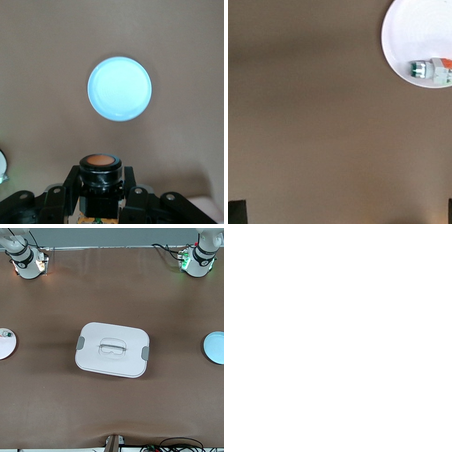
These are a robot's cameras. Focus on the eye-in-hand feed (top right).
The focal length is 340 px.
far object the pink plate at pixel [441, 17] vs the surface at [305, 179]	the surface at [305, 179]
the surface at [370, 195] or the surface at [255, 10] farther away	the surface at [370, 195]
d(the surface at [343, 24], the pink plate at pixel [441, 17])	153 mm
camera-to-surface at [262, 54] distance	560 mm
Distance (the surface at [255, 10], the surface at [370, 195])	423 mm
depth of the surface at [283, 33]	540 mm
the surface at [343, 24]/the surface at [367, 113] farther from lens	the surface at [367, 113]
